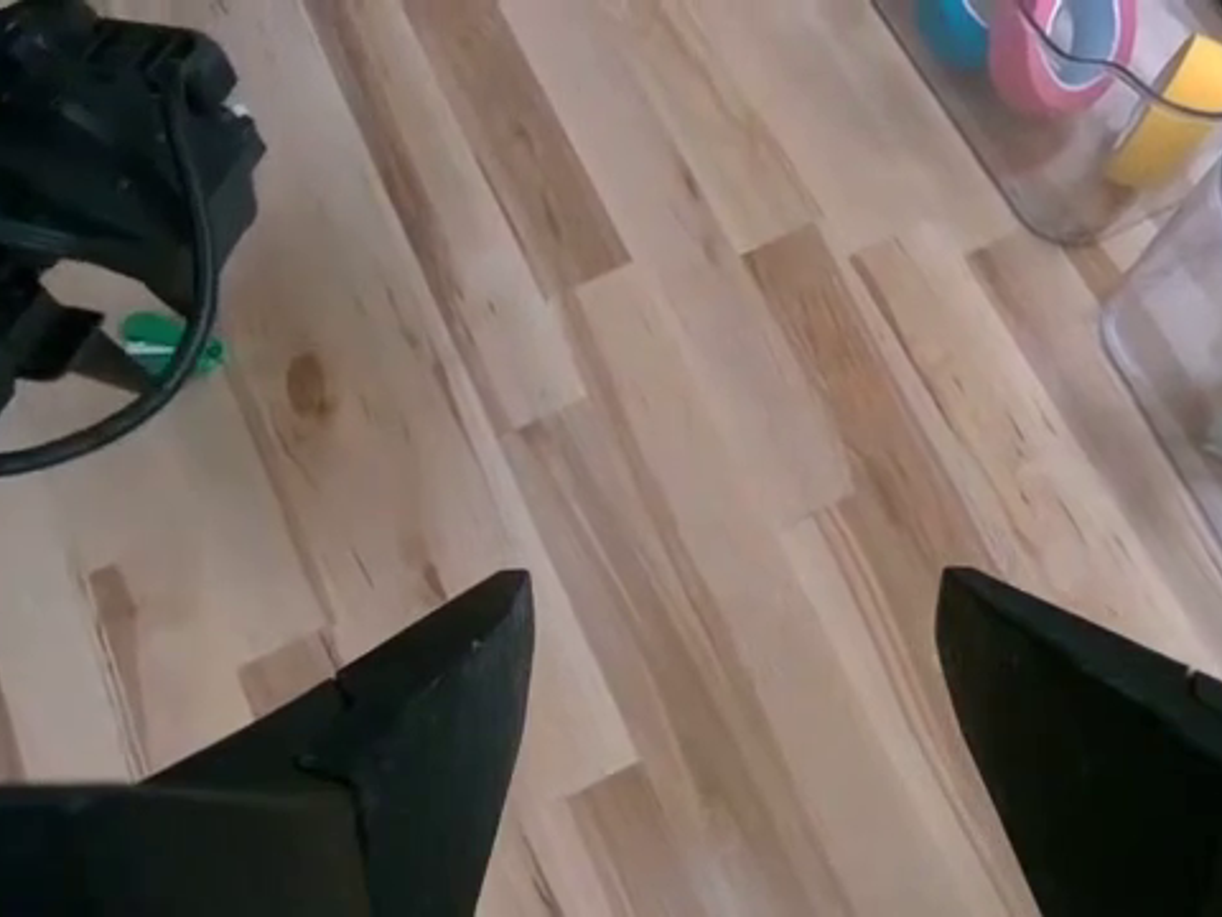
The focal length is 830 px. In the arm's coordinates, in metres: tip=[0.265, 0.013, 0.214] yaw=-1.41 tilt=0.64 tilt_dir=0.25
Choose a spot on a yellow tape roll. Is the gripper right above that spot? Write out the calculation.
Yellow tape roll: pixel (1205, 75)
Going straight down, the gripper lands at: (731, 662)
Error right in the image ≈ 0.191 m
Error up in the image ≈ 0.222 m
Image right, in the arm's axes = (cos(yaw), sin(yaw)) = (cos(-1.41), sin(-1.41)) = (0.160, -0.987)
Image up, in the arm's axes = (-sin(yaw), cos(yaw)) = (0.987, 0.160)
Move = error right · image right + error up · image up = 0.191 · (0.160, -0.987) + 0.222 · (0.987, 0.160) = (0.250, -0.153) m
New position = tip + move = (0.265, 0.013) + (0.250, -0.153) = (0.515, -0.140) m
Length of the move = √(0.250² + (-0.153)²) = 0.293 m
Lined up (within 0.02 m)? 0.293 ≥ 0.02, so no
